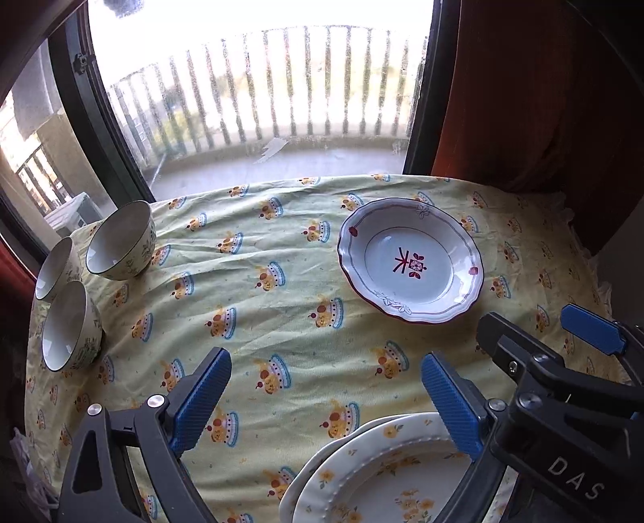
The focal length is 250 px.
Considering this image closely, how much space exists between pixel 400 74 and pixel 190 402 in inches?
23.85

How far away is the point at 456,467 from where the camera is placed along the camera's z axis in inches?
5.96

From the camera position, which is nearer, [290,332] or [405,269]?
[290,332]

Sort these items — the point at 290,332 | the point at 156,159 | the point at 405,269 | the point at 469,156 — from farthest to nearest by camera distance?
1. the point at 156,159
2. the point at 469,156
3. the point at 405,269
4. the point at 290,332

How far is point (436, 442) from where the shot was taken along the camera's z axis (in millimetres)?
154

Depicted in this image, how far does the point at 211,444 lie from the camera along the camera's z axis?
18.8 centimetres

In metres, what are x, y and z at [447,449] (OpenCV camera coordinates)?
(0.104, 0.143, 0.155)

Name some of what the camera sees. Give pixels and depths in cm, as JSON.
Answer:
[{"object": "red emblem", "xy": [412, 263], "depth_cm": 28.8}, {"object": "balcony railing", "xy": [258, 100], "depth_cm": 41.7}]

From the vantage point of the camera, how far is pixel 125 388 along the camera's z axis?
0.678 ft

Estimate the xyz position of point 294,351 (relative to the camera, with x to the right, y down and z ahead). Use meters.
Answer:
(-0.030, 0.071, 0.241)

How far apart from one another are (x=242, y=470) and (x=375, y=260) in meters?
0.273

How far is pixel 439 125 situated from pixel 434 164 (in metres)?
0.102

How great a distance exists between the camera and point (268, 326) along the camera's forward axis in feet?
0.838

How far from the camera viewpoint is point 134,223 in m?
0.280

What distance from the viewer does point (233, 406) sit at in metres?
0.211

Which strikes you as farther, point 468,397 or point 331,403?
point 331,403

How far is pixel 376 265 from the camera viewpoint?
288mm

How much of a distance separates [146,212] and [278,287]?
0.220 metres
